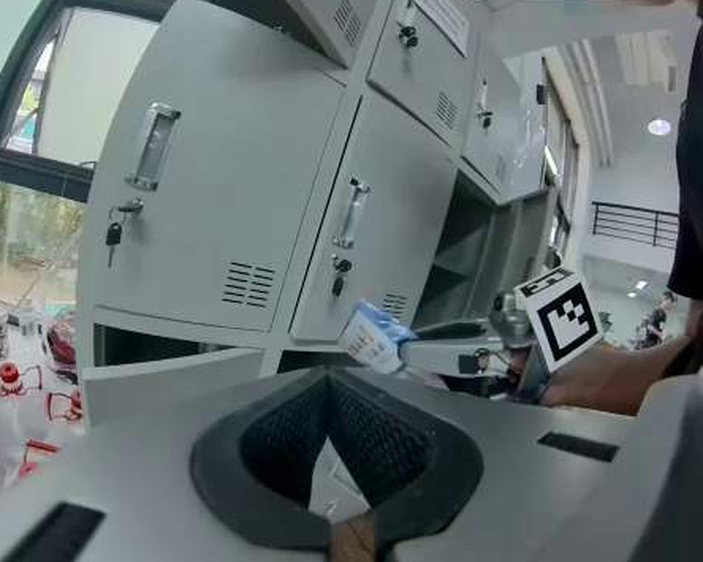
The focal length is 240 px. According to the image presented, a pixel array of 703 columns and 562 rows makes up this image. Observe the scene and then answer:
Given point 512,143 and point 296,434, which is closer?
point 296,434

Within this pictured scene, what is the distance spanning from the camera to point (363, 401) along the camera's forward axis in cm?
8.4

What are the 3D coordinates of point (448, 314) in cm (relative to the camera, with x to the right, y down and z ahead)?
(32.9, 11.5, 79.3)

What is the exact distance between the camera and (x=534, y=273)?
1.458 feet

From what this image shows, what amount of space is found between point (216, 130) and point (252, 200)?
0.350 feet

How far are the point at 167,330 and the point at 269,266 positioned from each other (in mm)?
179

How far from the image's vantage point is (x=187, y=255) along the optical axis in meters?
0.271

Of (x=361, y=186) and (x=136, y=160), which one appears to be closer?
(x=136, y=160)

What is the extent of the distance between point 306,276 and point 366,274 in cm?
11.2

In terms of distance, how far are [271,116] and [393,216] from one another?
0.875ft

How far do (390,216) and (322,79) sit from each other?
0.258 m

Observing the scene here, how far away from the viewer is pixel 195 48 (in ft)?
0.609

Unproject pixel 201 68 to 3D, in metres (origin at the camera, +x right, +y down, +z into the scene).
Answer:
(-0.189, -0.274, 0.201)

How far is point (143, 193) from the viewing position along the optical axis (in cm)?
21.7

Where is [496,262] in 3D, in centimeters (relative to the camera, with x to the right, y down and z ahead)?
(39.7, -4.5, 61.0)

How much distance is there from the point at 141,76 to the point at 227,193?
19.9cm

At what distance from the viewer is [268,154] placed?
0.288 m

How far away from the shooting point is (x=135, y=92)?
0.168 meters

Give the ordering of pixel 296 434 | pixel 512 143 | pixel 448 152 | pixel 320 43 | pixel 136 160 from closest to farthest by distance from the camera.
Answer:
pixel 296 434
pixel 136 160
pixel 320 43
pixel 448 152
pixel 512 143

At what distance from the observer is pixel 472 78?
46.5cm

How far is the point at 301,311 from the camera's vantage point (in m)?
0.374

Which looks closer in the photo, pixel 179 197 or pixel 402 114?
pixel 179 197

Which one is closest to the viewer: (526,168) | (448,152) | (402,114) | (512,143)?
(402,114)
